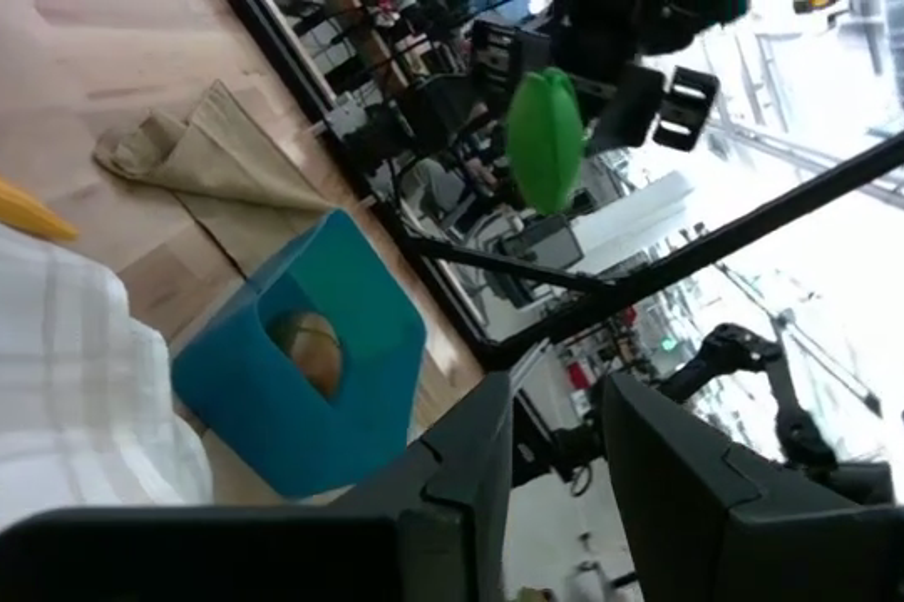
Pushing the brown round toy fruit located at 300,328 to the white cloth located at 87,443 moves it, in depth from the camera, closer
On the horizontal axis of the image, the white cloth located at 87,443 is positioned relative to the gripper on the left.
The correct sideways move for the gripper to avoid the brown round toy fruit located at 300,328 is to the right.
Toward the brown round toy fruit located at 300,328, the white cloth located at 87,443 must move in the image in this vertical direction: up.
